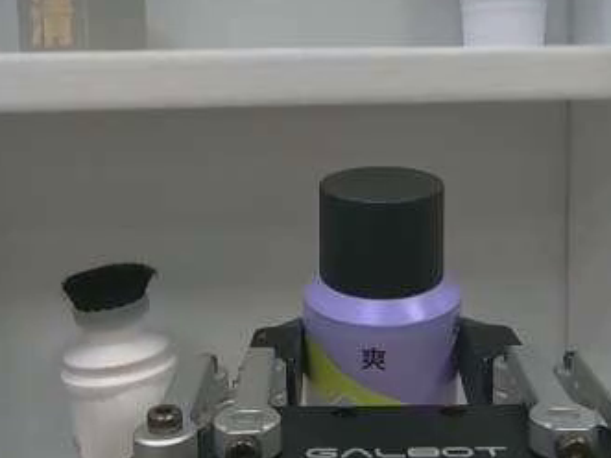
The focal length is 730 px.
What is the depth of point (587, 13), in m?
0.302
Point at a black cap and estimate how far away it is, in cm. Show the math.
Location: (109, 287)
Edges: (69, 298), (153, 275)
Apparent size = sqrt((153 - 69)**2 + (298 - 275)**2) = 87 px
Real size ~ 2.9 cm
Depth = focal length * real size / apparent size = 730 * 2.9 / 87 = 24.3 cm
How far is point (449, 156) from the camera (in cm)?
32.8
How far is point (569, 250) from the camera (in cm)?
33.8
